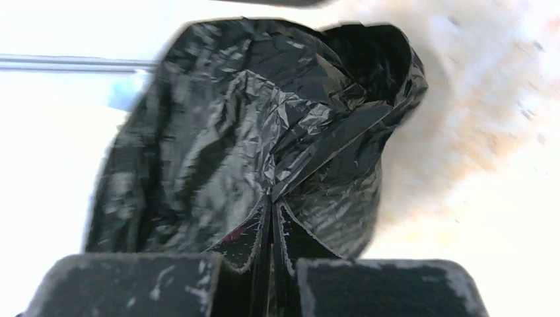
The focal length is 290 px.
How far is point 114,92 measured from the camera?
64.7 centimetres

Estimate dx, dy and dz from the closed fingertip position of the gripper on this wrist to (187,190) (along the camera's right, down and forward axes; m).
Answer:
(-0.053, -0.002, 0.027)

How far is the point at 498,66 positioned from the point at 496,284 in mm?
160

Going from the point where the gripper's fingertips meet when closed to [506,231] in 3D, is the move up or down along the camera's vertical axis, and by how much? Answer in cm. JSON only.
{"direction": "down", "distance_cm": 3.1}

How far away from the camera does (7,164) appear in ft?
2.135

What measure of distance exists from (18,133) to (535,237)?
0.943 m

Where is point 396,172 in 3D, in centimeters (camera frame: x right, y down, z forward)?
(11.0, 1.1, 26.8)

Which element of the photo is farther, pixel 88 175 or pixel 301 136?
pixel 88 175

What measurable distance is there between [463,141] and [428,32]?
9.2cm

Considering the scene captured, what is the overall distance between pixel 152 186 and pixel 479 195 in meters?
0.238

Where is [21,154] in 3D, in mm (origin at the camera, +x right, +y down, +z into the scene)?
(-614, -15, 669)

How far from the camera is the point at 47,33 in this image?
658 mm

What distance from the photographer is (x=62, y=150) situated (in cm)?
71.6

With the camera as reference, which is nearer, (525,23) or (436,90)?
(525,23)

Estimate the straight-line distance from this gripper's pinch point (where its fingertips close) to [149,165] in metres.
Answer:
0.096

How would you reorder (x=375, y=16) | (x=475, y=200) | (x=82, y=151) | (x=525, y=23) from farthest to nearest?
(x=82, y=151), (x=375, y=16), (x=475, y=200), (x=525, y=23)

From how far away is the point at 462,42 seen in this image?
209 millimetres

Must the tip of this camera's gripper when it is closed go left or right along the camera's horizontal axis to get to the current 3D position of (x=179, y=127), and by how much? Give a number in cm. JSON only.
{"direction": "left", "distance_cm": 6.4}

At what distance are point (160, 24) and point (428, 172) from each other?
74.5 centimetres

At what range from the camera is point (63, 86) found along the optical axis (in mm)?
755

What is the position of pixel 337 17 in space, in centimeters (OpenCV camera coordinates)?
(6.0, -15.0, 29.9)

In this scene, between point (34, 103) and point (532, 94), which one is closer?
point (532, 94)

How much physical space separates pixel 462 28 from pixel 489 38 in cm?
2.0

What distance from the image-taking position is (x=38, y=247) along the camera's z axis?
64.1 centimetres

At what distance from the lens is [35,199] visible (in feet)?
2.164

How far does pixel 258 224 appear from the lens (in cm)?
10.0

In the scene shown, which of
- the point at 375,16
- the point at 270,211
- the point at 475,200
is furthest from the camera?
the point at 375,16
